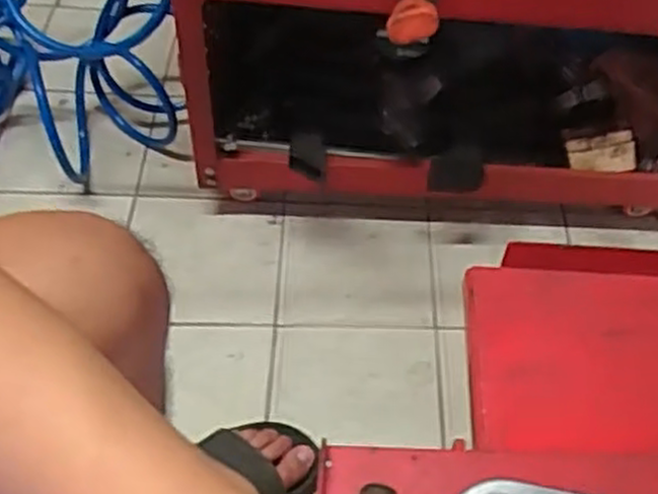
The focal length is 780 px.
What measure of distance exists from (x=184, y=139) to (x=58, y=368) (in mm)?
867

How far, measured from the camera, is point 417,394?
95.0 cm

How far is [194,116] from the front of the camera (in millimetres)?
989

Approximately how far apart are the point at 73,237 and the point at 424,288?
644 mm

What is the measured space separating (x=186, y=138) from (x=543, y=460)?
2.529 ft

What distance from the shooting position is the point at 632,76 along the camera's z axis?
3.250ft

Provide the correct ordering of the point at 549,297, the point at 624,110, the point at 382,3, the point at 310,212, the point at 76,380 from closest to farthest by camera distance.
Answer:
1. the point at 76,380
2. the point at 549,297
3. the point at 382,3
4. the point at 624,110
5. the point at 310,212

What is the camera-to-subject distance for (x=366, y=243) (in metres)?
1.067

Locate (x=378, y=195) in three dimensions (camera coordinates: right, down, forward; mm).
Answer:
(70, -71, 1056)

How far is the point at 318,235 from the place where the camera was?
107.2 cm

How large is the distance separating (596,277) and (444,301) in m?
0.368

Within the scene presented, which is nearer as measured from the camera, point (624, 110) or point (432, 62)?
point (624, 110)

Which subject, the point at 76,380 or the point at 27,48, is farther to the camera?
the point at 27,48

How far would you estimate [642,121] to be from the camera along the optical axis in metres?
0.990

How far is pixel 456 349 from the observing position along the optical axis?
3.223 ft

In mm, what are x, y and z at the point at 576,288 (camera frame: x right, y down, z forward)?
(213, 35, 650)

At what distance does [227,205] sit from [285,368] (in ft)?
0.836

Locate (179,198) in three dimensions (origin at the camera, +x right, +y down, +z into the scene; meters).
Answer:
(-0.196, -0.069, 1.106)

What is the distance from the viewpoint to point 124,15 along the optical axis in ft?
3.564

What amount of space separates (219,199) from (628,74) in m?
0.577

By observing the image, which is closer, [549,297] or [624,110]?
[549,297]

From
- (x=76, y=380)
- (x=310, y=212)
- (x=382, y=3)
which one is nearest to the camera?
(x=76, y=380)

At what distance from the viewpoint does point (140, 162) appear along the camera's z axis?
45.93 inches
